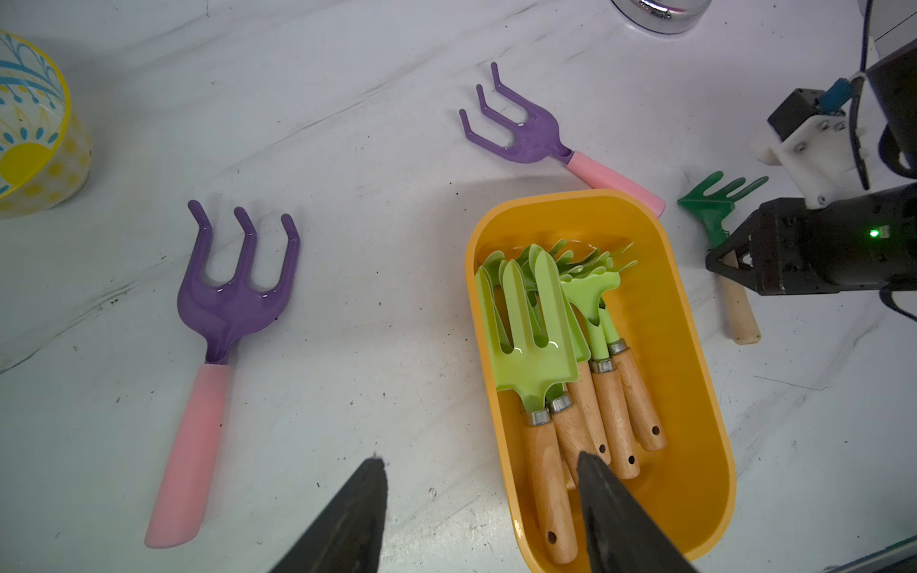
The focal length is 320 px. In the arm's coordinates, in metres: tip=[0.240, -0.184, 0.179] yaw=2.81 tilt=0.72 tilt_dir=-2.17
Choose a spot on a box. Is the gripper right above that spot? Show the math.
Box: pixel (695, 346)
Going straight down, the gripper lands at: (421, 401)
Offset right in the image ≈ 0.187 m
Offset up in the image ≈ 0.039 m
Image right, in the arm's axes = (cos(yaw), sin(yaw)) = (cos(2.81), sin(2.81)) = (-0.946, 0.326)
Image up, in the arm's axes = (-sin(yaw), cos(yaw)) = (-0.326, -0.946)
Move = offset right × image right + offset up × image up = 0.187 × (-0.946, 0.326) + 0.039 × (-0.326, -0.946) = (-0.190, 0.024) m
New position = tip + move = (0.240, -0.184) + (-0.190, 0.024) = (0.050, -0.160) m
Length of the move = √((-0.190)² + 0.024²) = 0.192 m
Lined up (within 0.02 m)? 0.192 ≥ 0.02, so no
